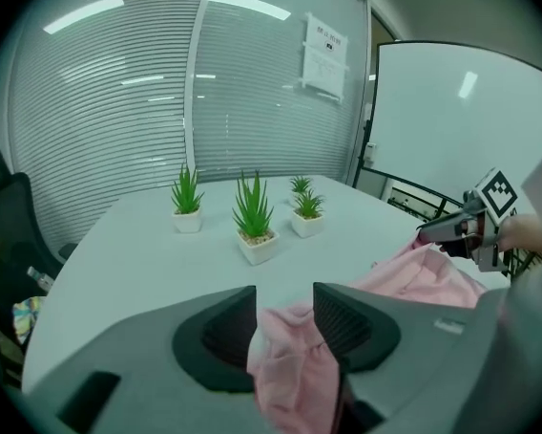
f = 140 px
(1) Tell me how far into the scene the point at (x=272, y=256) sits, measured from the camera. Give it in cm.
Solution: around 23.3 centimeters
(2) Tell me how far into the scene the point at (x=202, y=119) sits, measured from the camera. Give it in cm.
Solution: around 51.6 centimeters
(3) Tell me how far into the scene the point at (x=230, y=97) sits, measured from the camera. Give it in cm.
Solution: around 51.2 centimeters
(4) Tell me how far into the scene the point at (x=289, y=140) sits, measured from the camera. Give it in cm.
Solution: around 72.6 centimeters
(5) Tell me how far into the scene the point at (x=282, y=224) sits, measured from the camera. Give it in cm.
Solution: around 32.8 centimeters
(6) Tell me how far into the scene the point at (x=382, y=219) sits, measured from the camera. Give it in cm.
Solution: around 36.6 centimeters
